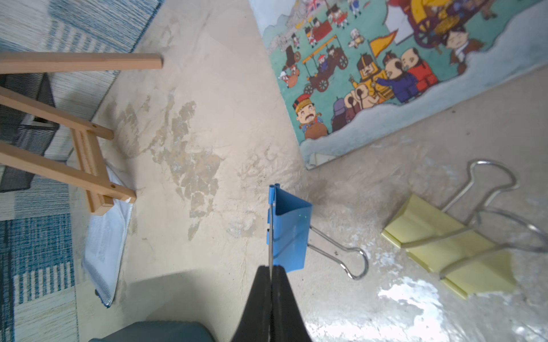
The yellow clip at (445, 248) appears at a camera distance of 103 millimetres.
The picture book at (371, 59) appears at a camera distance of 139 millimetres.
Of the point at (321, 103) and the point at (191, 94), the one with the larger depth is the point at (191, 94).
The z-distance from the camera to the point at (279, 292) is 75 millimetres.
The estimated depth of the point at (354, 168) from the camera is 149 millimetres.
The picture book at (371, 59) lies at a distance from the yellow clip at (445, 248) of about 121 millimetres.
